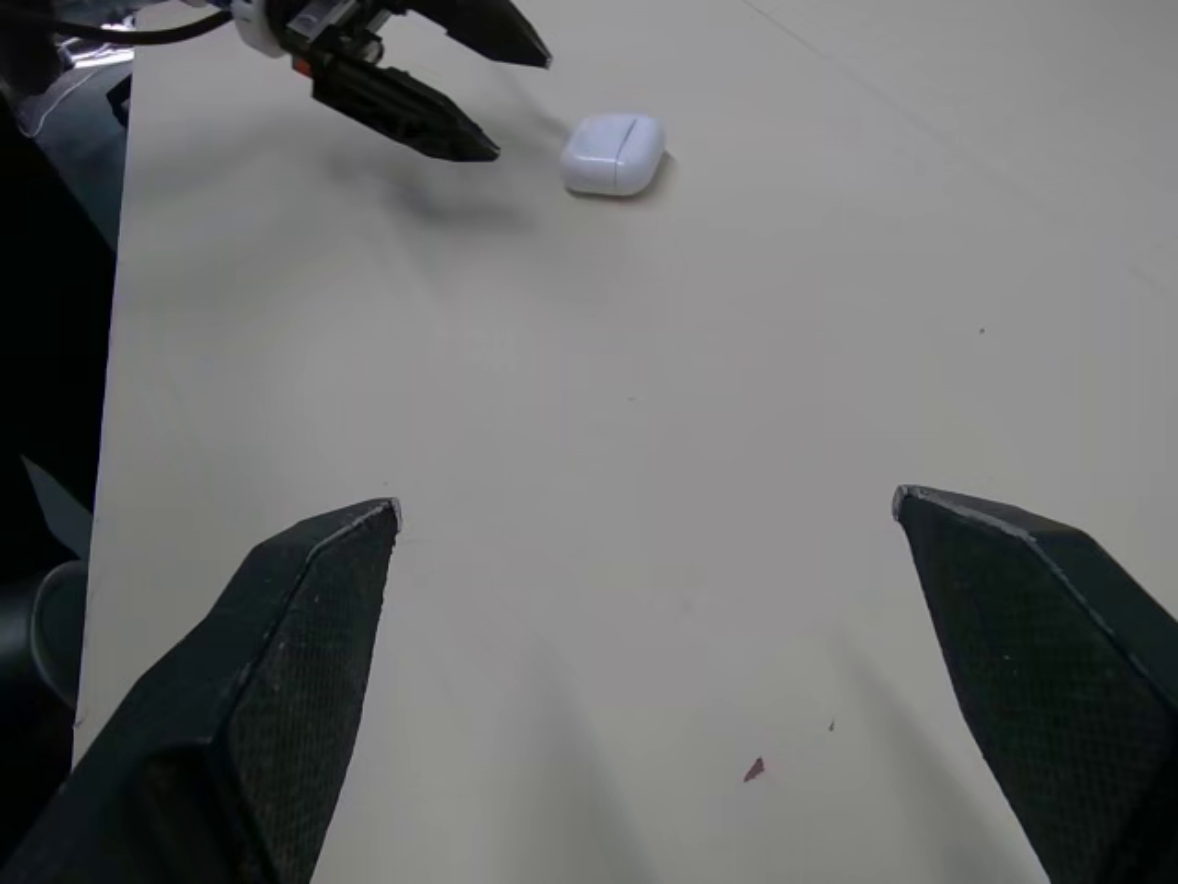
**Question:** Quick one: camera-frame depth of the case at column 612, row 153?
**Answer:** ~31.8 cm

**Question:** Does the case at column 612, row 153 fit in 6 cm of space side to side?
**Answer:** yes

